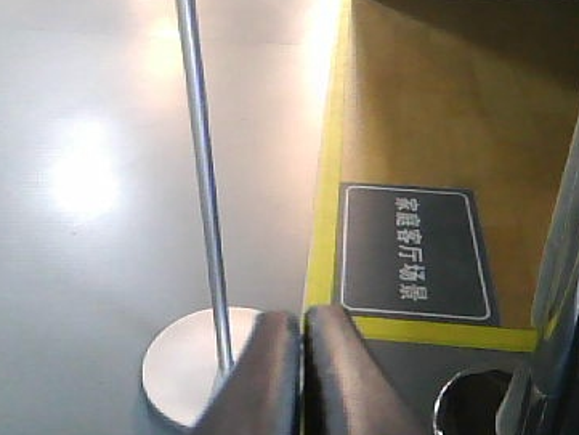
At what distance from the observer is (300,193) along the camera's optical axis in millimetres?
1740

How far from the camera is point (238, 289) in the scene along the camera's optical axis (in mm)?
1495

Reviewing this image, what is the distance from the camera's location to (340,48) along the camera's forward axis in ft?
7.710

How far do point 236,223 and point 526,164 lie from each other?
69.6cm

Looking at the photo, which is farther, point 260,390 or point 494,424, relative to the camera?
point 494,424

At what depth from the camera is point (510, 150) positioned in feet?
6.145

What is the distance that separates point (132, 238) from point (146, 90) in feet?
2.176

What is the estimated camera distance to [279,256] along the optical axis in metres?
1.570

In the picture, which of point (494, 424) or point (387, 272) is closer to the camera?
point (494, 424)

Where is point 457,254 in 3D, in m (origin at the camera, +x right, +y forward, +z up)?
(0.333, 1.568, -0.073)

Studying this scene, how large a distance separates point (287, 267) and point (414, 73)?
91.0cm

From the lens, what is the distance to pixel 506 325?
141.6 cm

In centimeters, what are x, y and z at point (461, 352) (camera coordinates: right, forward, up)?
(29.2, 136.5, -22.9)

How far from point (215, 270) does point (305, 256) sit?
0.429 m

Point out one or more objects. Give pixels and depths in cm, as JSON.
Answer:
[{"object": "dark floor sign", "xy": [416, 251], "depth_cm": 157.9}]

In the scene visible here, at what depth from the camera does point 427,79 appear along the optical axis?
85.85 inches

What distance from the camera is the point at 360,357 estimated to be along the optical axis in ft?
0.329

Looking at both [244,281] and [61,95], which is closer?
[244,281]
